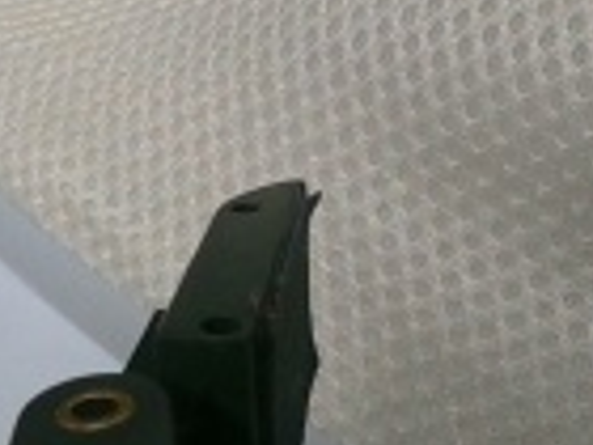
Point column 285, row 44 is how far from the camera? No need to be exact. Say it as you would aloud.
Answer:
fifteen centimetres
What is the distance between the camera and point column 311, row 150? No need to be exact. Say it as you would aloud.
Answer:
fourteen centimetres
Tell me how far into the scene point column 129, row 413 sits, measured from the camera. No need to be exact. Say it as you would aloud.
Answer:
seven centimetres
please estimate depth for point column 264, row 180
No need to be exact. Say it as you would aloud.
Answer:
fourteen centimetres
